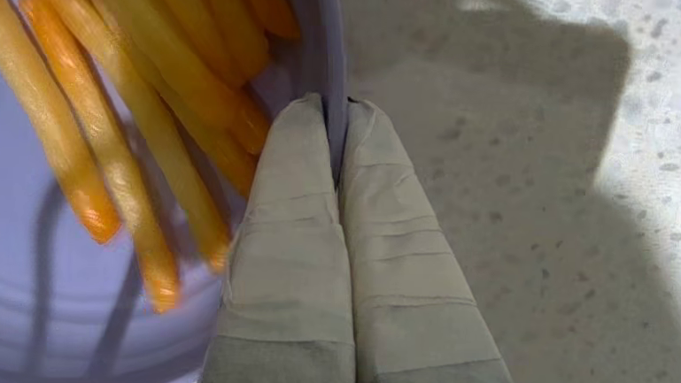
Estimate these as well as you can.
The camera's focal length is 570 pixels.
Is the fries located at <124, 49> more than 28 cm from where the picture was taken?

no

